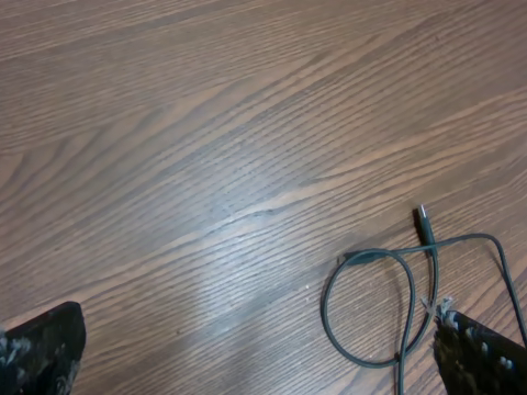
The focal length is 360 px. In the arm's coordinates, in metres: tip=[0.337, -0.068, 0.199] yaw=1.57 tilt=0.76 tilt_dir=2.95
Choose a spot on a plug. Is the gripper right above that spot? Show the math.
Plug: pixel (423, 219)
Spot straight below the gripper: (218, 309)
Gap right in the picture ≈ 0.191 m
Gap up in the picture ≈ 0.083 m
Picture right, in the arm's axes = (cos(yaw), sin(yaw)) = (cos(1.57), sin(1.57)) = (0.001, 1.000)
Picture up, in the arm's axes = (-sin(yaw), cos(yaw)) = (-1.000, 0.001)
Move = gap right · picture right + gap up · picture up = 0.191 · (0.001, 1.000) + 0.083 · (-1.000, 0.001) = (-0.083, 0.191) m
Target = tip + move = (0.337, -0.068) + (-0.083, 0.191) = (0.254, 0.123) m
Length of the move = √((-0.083)² + 0.191²) = 0.208 m
Lined up (within 0.02 m)? 0.208 ≥ 0.02, so no
